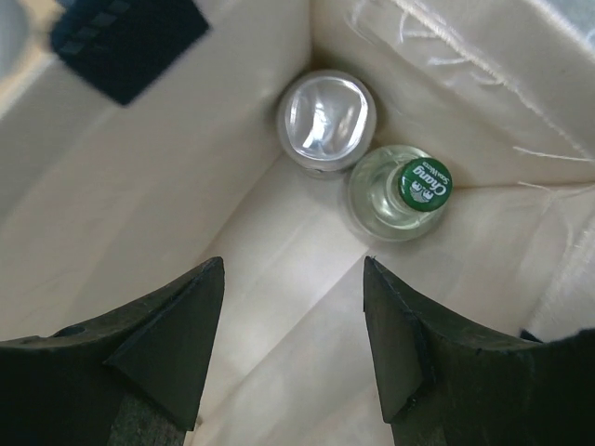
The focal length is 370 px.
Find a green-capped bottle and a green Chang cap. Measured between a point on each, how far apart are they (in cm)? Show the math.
Green-capped bottle: pixel (400, 190), depth ≈ 18.3 cm
Green Chang cap: pixel (424, 180), depth ≈ 18.0 cm
Offset in the image plane ≈ 1.2 cm
Depth offset = 18.3 - 18.0 = 0.3 cm
Straight-line distance = sqrt(offset in the image plane^2 + depth offset^2) = sqrt(1.2^2 + 0.3^2) = 1.2 cm
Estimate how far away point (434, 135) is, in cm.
19.2
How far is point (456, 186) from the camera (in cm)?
23.6
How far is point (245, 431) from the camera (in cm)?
28.3
